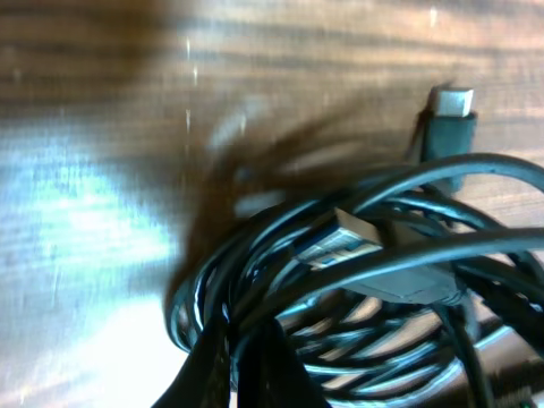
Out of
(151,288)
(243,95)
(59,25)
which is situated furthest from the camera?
(151,288)

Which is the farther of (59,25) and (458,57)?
(458,57)

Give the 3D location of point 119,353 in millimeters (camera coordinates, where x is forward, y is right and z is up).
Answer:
(128, -55, -54)

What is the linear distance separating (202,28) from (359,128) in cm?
4.9

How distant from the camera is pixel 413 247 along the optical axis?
0.079m

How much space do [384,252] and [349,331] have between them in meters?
0.059

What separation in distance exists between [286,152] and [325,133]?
0.45 inches

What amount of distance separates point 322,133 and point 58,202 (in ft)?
0.215

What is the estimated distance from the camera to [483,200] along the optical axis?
0.479ft

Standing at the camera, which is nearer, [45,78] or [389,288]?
[45,78]

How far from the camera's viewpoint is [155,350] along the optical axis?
0.136 m

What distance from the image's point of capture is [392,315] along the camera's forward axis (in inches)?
5.09

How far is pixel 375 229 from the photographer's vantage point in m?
0.091

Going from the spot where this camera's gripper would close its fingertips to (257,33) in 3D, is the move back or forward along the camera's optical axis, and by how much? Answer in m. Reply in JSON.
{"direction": "back", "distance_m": 0.022}

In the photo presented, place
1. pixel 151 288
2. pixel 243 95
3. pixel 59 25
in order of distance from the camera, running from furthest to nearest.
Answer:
pixel 151 288
pixel 243 95
pixel 59 25

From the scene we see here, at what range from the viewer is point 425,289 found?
0.318 ft

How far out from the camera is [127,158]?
80mm

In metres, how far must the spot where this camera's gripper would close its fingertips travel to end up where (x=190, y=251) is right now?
0.029

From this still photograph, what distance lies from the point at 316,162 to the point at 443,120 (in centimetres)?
3.6

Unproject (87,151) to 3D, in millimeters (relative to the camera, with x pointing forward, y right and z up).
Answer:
(76, -39, 11)

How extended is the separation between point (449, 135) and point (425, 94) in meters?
0.014

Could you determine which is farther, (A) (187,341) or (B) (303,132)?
(A) (187,341)

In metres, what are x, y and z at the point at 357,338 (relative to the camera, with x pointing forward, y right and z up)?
(0.129, 0.030, -0.047)

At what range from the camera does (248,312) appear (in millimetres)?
88

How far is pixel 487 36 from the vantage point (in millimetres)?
94

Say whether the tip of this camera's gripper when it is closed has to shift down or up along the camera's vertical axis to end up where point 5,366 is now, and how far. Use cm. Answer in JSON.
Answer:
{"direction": "down", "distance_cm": 1.8}

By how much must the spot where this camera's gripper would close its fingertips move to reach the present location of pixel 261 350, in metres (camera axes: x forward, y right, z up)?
(-0.018, 0.004, 0.003)
